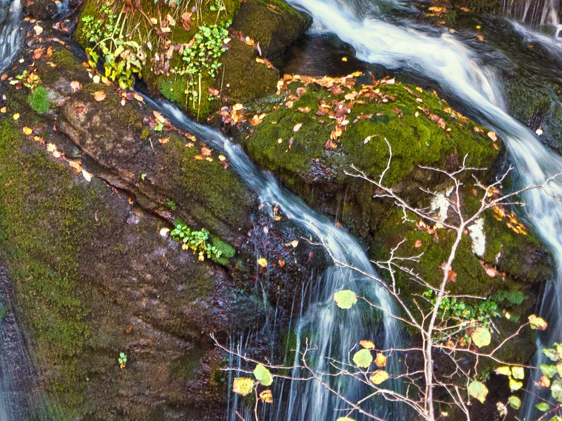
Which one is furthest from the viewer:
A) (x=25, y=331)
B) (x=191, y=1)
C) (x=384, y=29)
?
(x=384, y=29)

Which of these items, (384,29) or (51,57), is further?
(384,29)

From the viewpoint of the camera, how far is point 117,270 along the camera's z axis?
473 cm

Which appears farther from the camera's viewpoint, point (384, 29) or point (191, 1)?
point (384, 29)

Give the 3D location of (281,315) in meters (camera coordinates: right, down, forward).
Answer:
(-0.03, 0.66, 4.92)

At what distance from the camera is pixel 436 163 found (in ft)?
17.3

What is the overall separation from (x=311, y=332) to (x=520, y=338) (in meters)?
1.35

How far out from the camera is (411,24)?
710 cm

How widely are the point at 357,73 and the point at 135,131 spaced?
1.98 meters

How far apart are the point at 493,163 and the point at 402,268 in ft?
4.59

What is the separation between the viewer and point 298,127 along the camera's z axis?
17.2ft

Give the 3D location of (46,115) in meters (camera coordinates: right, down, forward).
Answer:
(-1.67, -0.68, 5.04)

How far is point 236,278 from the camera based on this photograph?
4.85 m

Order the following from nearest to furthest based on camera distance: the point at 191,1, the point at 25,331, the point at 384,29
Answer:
the point at 25,331
the point at 191,1
the point at 384,29

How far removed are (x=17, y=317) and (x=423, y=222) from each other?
2710mm

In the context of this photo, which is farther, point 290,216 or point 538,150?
point 538,150

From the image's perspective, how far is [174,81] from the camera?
5504 mm

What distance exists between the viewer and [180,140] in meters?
5.08

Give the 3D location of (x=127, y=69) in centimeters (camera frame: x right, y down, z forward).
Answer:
(-116, -107, 542)

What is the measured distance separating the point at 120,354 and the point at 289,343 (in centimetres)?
109

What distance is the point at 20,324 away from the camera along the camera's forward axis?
475 cm

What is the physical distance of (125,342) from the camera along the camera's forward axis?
15.4 ft

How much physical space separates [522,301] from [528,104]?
1.99 m
